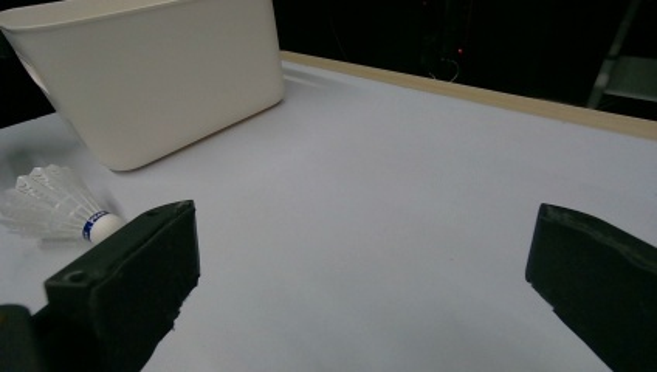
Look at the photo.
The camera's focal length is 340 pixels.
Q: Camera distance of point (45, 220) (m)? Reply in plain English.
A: From where the picture was taken, point (45, 220) is about 0.255 m away.
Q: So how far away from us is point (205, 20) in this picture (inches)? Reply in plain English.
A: In this image, the depth of point (205, 20) is roughly 13.5 in.
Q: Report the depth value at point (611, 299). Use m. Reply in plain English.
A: Point (611, 299) is at a depth of 0.063 m.
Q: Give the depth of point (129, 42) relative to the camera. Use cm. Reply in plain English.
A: In this image, the depth of point (129, 42) is roughly 30.1 cm.
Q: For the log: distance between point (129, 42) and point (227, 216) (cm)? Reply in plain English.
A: The segment joining point (129, 42) and point (227, 216) has a length of 18.1 cm.
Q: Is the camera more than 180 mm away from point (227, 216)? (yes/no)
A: yes
